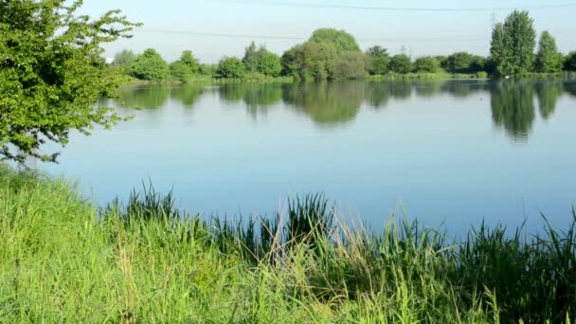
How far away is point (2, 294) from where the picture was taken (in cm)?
359

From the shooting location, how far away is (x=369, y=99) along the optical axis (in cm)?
4122

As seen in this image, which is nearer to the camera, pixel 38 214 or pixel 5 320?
pixel 5 320

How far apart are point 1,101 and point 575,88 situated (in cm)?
4616

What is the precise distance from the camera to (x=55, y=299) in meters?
3.60

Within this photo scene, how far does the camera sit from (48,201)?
6.25 meters

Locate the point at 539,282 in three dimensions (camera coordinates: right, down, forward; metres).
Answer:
(1.50, 0.72, 4.01)

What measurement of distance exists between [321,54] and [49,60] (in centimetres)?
7286

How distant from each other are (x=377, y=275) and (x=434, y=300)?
53 cm

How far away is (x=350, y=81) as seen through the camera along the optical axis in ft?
247

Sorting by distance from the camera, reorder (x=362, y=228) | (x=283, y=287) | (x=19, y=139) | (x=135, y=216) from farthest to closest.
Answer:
(x=19, y=139) > (x=135, y=216) > (x=362, y=228) > (x=283, y=287)

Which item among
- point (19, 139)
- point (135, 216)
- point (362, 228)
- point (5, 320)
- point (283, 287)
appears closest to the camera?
point (5, 320)

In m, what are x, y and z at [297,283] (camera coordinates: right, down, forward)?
(0.06, 0.73, 4.05)

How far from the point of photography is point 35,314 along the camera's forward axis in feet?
10.7

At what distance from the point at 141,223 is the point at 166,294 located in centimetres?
188

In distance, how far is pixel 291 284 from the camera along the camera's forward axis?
3.96 m

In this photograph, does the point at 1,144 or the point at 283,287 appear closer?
the point at 283,287

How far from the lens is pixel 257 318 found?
326 cm

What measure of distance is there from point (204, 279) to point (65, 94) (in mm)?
4297

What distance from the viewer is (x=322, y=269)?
4.56 m

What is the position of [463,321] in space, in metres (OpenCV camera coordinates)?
(0.93, 0.84, 3.55)

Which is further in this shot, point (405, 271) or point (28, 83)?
point (28, 83)

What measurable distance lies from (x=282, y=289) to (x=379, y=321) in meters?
0.78
